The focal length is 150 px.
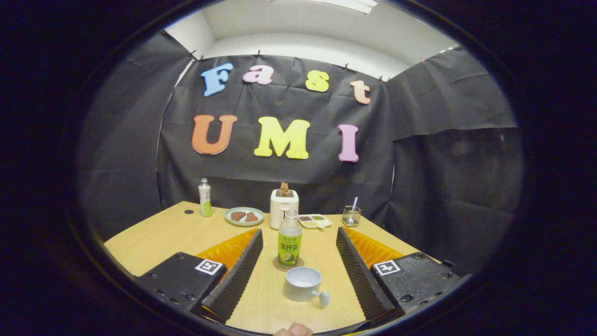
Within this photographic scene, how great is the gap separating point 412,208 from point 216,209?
1.297 meters

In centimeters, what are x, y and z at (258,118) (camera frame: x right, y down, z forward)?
(-28.4, -38.2, 87.7)

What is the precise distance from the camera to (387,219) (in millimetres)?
1046

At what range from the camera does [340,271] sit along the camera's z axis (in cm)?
32.0

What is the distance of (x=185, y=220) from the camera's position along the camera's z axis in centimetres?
48.6

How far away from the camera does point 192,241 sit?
347mm

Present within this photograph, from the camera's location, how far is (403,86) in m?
0.829

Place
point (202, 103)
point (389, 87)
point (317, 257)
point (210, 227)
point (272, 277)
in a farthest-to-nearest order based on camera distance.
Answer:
1. point (389, 87)
2. point (202, 103)
3. point (210, 227)
4. point (317, 257)
5. point (272, 277)

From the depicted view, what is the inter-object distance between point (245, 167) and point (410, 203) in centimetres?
117.0

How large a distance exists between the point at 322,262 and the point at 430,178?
0.887 m

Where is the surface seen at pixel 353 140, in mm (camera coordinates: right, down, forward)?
(363, -251, 1009)

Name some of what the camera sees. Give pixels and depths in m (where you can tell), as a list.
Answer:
- wire basket (351, 215)
- plate (243, 216): 0.696 m
- white toaster (284, 206): 0.606 m
- divided tray (315, 220): 0.712 m

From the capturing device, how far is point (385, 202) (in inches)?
41.98

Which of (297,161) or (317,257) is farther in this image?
(297,161)

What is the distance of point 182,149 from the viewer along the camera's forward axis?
0.724m

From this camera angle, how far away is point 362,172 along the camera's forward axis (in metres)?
1.036

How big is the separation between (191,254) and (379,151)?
1.294m
